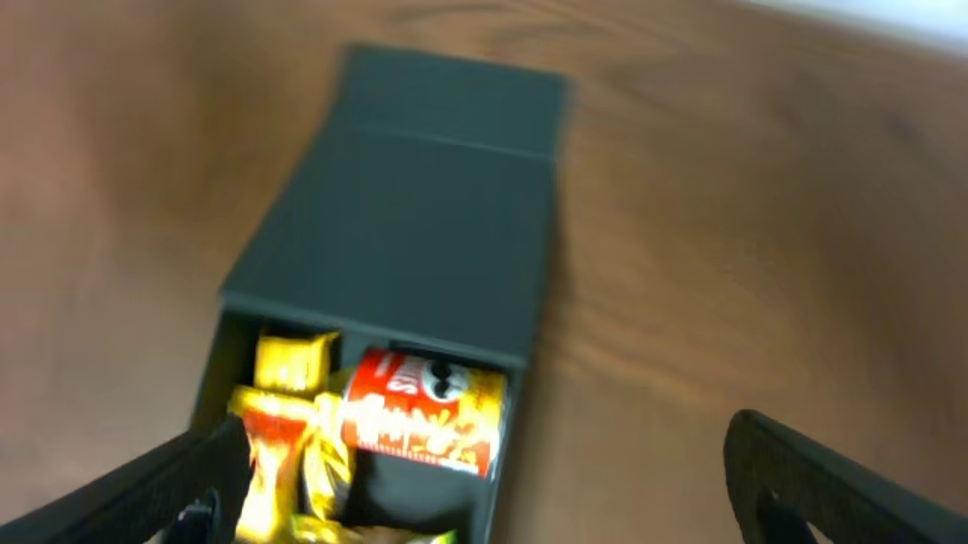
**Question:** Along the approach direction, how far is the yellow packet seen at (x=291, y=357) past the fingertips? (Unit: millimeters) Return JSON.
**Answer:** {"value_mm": 220}

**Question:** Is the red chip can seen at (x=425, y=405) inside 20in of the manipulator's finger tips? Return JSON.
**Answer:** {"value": true}

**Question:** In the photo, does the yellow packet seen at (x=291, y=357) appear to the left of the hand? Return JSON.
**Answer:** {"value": true}

